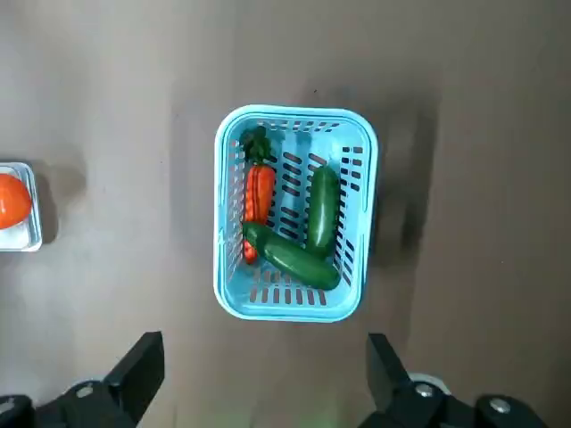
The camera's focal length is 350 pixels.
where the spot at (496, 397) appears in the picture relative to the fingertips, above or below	below
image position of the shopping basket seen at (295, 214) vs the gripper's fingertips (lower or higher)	higher
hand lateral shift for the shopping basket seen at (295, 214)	right by 2.2 cm
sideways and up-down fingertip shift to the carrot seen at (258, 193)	left by 3.7 cm and up by 4.5 cm
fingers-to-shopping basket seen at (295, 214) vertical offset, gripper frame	up by 0.7 cm
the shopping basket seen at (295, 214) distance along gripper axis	43.2 cm
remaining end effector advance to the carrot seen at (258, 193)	39.0 cm
